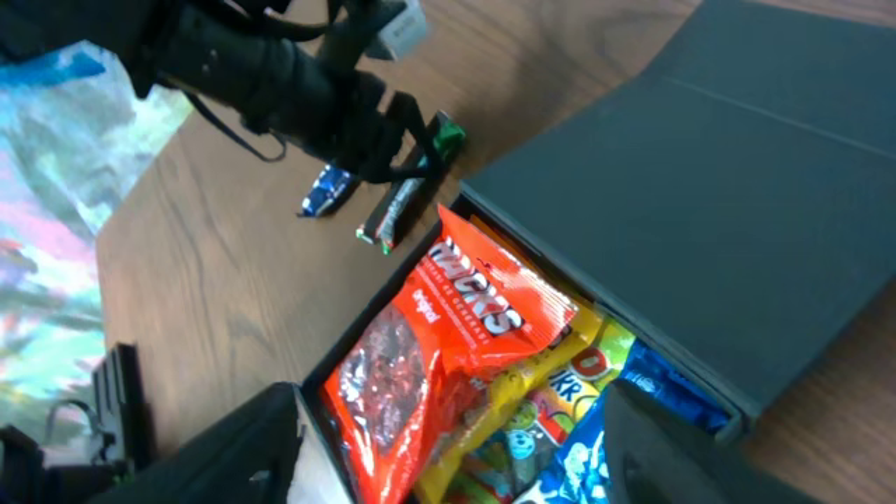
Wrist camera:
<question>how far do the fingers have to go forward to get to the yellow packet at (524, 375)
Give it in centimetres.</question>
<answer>~13.9 centimetres.</answer>
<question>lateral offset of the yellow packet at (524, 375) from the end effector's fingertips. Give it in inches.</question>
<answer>Right 1.8 inches.</answer>
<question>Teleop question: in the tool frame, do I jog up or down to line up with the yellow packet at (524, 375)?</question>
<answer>Down.</answer>
